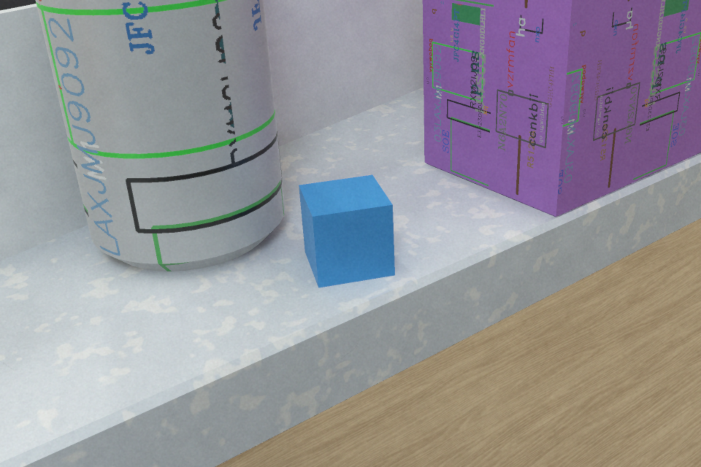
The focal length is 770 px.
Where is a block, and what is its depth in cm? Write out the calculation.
Pixel: (347, 230)
Endpoints: (341, 179), (356, 281)
Apparent span = sqrt((356 - 341)^2 + (281 - 179)^2) = 103 px
Real span ≈ 3.2 cm
Depth = focal length * real span / apparent span = 770 * 3.2 / 103 = 23.9 cm
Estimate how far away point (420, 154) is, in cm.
31.4
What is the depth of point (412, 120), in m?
0.352
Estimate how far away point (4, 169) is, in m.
0.243
